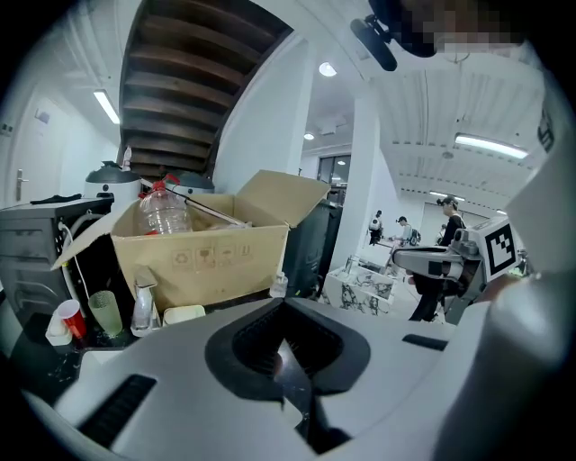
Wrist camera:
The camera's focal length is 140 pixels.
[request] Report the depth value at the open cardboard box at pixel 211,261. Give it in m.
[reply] 0.348 m, roughly.
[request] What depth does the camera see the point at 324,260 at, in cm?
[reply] That's 163.5 cm.
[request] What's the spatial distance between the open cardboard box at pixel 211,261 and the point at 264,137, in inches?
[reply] 38.7 in
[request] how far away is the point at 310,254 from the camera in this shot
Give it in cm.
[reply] That's 115.7 cm.
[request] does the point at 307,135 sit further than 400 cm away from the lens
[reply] Yes
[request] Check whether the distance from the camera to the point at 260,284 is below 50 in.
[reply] Yes
